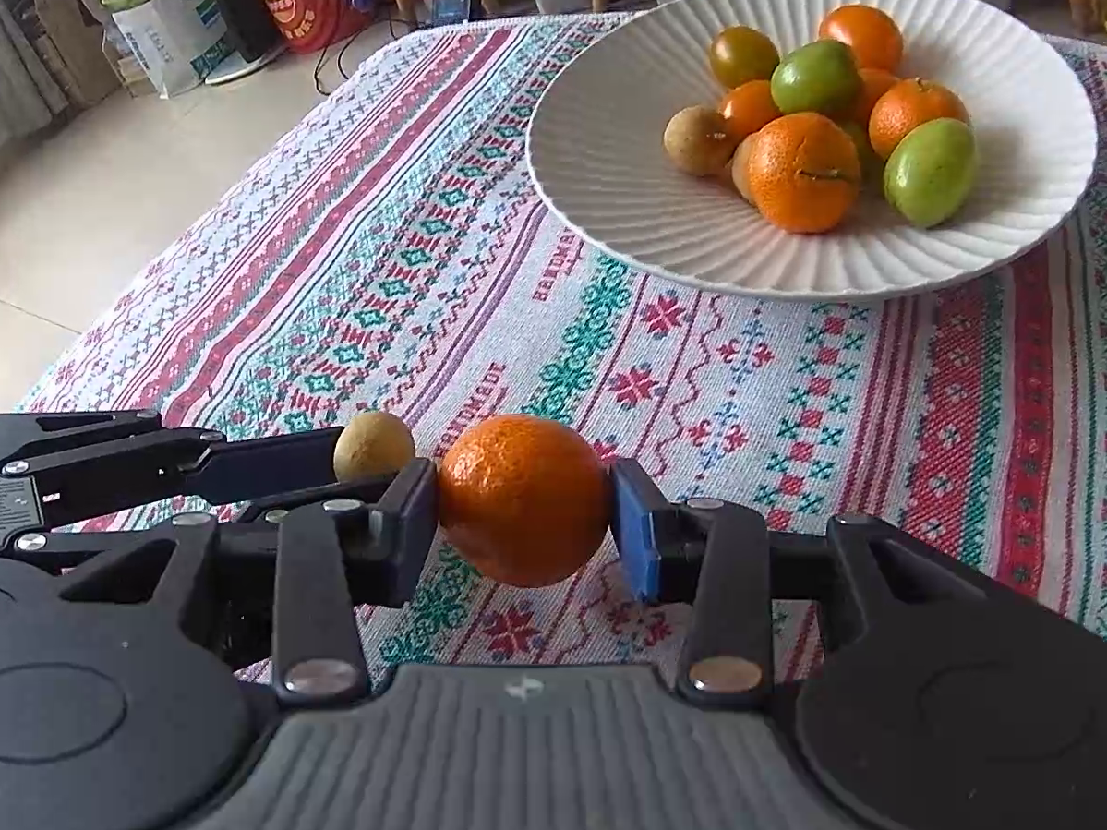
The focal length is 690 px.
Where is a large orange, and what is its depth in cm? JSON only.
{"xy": [524, 490], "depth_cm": 12.2}
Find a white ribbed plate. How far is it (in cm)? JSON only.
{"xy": [601, 170], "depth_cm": 24.1}
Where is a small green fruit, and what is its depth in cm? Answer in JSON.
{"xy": [934, 165], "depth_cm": 16.7}
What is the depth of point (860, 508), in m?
0.158
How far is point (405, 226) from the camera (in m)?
0.303
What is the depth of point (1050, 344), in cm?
16.8
